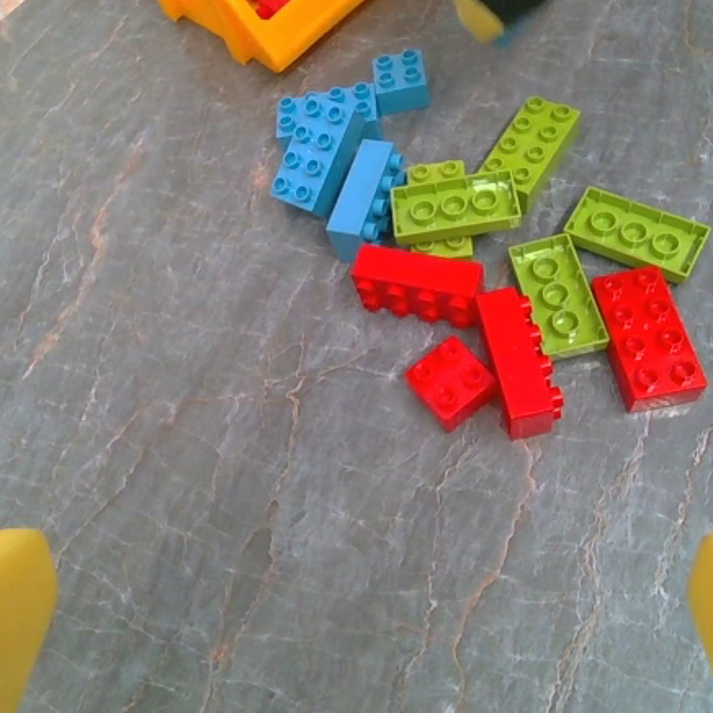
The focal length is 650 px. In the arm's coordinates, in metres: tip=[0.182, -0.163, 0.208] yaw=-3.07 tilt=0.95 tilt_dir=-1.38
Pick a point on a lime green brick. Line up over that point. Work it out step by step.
Lime green brick: at (636, 234)
Spot straight below the gripper: (459, 627)
Gap right in the picture ~ 0.105 m
Gap up in the picture ~ 0.180 m
Picture right, in the arm's axes = (cos(yaw), sin(yaw)) = (cos(-3.07), sin(-3.07)) = (-0.997, -0.072)
Picture up, in the arm's axes = (-sin(yaw), cos(yaw)) = (0.072, -0.997)
Move = gap right * picture right + gap up * picture up = 0.105 * (-0.997, -0.072) + 0.180 * (0.072, -0.997) = (-0.092, -0.187) m
Target = tip + move = (0.182, -0.163) + (-0.092, -0.187) = (0.090, -0.350) m
Length of the move = sqrt((-0.092)**2 + (-0.187)**2) = 0.208 m
Lined up already (within 0.02 m)? 0.208 >= 0.02, so no
